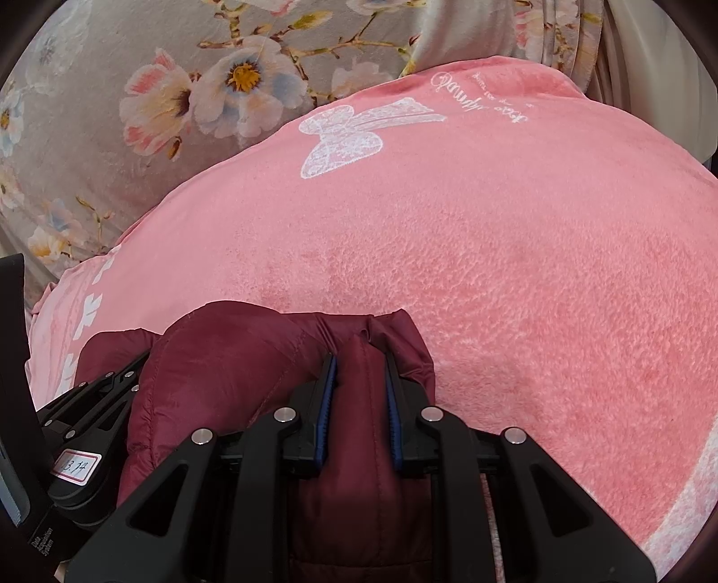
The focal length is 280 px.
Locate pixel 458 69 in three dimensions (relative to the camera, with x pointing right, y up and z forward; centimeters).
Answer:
(19.9, 44.0, 39.3)

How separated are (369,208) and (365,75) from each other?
1.334 feet

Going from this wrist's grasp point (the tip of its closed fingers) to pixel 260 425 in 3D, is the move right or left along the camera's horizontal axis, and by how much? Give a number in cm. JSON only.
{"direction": "left", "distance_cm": 3.1}

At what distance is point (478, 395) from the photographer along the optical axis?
0.102 meters

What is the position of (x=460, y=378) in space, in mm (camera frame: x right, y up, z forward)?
(44, -38, 110)

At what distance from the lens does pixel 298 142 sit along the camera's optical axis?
1.296 feet

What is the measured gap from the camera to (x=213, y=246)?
0.277 meters

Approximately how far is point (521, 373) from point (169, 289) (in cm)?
33.6

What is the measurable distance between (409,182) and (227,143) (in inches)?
17.12

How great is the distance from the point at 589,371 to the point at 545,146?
0.241 metres

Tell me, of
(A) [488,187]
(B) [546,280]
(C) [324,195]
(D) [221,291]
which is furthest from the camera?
(C) [324,195]

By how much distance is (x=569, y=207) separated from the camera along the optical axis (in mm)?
151

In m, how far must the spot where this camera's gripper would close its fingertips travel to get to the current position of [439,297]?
0.054

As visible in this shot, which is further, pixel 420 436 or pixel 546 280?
pixel 546 280

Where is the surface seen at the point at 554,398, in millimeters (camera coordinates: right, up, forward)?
(81, -45, 87)

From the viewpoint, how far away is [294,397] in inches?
3.53

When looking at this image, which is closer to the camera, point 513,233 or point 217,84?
point 513,233

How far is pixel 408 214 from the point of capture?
198mm

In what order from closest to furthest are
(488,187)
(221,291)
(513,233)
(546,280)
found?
1. (546,280)
2. (513,233)
3. (488,187)
4. (221,291)

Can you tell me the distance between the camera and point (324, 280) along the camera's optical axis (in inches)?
7.12

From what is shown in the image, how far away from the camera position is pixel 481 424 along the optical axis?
0.306 feet

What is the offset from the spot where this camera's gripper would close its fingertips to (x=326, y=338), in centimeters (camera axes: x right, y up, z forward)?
(-1.7, 1.3, 0.0)

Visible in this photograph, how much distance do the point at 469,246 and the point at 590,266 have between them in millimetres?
79

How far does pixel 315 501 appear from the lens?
0.070 meters

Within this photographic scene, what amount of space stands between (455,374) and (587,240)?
125 millimetres

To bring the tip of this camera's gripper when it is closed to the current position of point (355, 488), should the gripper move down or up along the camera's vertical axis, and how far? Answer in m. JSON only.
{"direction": "down", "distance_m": 0.027}
